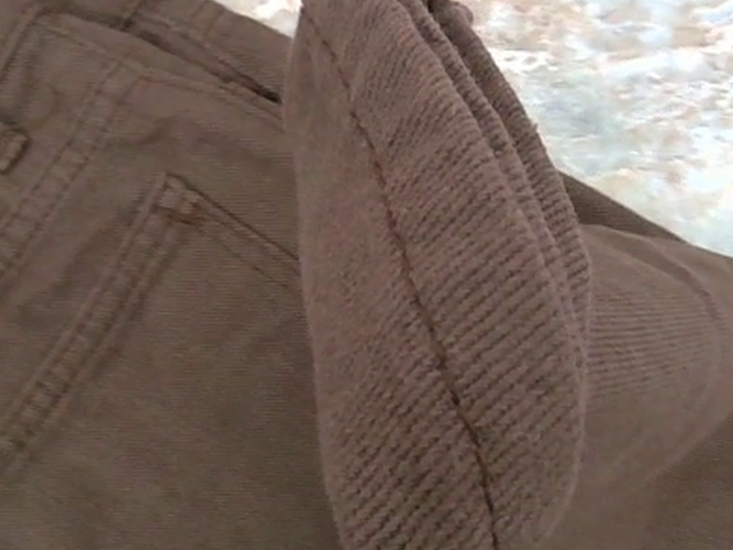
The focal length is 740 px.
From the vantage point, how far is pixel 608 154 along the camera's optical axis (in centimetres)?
25.0

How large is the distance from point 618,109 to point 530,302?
0.20m

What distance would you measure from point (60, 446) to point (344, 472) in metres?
0.18

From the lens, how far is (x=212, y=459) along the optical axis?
22.4cm

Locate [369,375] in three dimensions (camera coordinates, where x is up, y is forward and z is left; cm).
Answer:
(-1.1, 8.0, 0.0)

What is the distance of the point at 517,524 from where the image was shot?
2.83 inches

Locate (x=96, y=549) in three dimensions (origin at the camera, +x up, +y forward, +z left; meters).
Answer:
(-0.083, 0.223, 0.081)

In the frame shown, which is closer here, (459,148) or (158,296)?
(459,148)

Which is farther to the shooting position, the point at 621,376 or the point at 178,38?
the point at 178,38

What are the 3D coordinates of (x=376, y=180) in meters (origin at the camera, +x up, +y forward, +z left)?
(0.011, 0.087, -0.001)

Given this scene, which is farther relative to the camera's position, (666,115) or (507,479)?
(666,115)

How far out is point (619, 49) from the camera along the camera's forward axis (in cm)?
25.5

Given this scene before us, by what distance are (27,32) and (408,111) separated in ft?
0.65

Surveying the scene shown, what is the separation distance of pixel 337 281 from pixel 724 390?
163 millimetres

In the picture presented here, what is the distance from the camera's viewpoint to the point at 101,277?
238 mm

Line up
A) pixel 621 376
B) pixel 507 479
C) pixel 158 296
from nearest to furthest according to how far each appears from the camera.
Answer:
1. pixel 507 479
2. pixel 621 376
3. pixel 158 296

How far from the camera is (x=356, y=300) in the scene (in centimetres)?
8.5

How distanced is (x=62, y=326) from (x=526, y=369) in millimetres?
194

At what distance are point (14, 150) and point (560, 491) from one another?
0.22 metres

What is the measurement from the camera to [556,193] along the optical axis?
87mm

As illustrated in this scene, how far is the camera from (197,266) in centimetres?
24.1

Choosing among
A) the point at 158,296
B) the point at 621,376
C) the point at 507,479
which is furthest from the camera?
the point at 158,296

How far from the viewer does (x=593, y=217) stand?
0.24m
